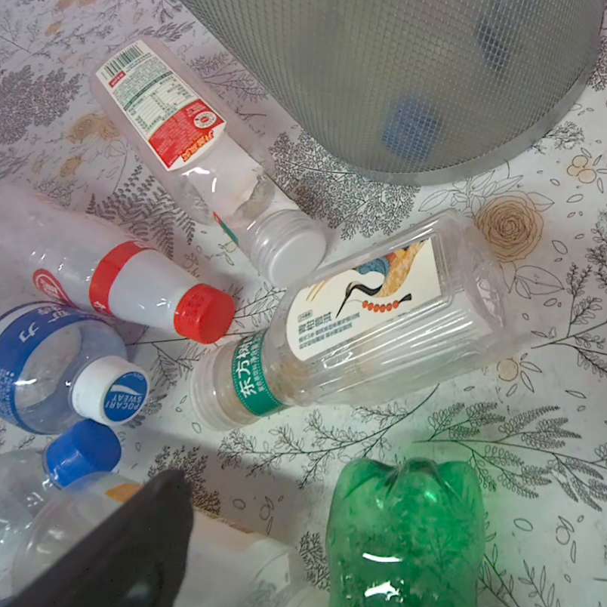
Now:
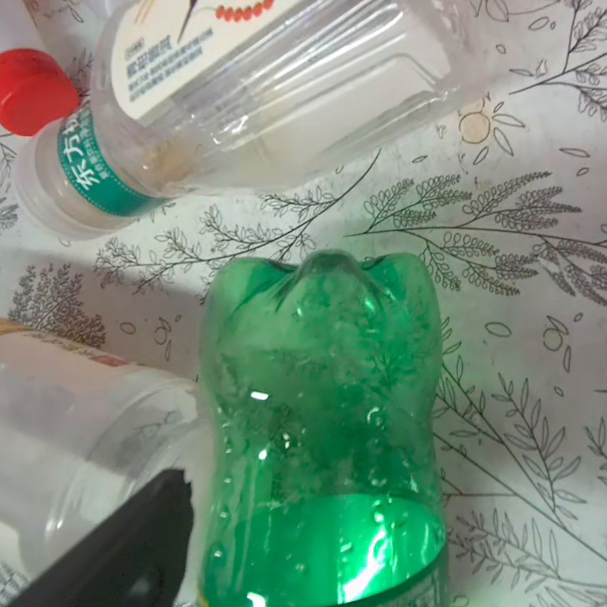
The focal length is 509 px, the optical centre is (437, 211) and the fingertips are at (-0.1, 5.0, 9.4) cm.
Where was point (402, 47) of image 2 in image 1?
[473, 336]
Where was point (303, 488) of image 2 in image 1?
out of view
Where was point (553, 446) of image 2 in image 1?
out of view
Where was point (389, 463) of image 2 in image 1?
out of view
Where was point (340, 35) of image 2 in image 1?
[438, 328]
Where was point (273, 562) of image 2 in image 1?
out of view
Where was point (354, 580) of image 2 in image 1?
out of view
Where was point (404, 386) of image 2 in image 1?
[460, 561]
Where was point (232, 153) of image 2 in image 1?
[356, 384]
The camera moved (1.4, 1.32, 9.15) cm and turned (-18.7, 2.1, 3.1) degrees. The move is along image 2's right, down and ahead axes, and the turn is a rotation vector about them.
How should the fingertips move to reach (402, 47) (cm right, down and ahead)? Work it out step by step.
Match in image 1: (473, 336)
Lens distortion: small, but non-square pixels can throw off triangulation
Depth by eye ~ 12.4 cm
Right of the camera ~ -0.9 cm
Down from the camera ~ -3.7 cm
Offset = (right, down, depth) - fingertips = (-0.9, -3.7, 12.4) - (-0.1, 5.0, 9.4) = (-0.8, -8.7, 3.0) cm
Between the fingers? no
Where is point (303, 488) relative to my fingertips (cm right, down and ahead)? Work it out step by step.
Match in image 1: out of view, so can't triangulate
Depth by eye ~ 11.0 cm
Right of the camera ~ -2.9 cm
Down from the camera ~ 5.6 cm
Offset = (right, down, depth) - fingertips = (-2.9, 5.6, 11.0) - (-0.1, 5.0, 9.4) = (-2.8, 0.6, 1.6) cm
Between the fingers? maybe
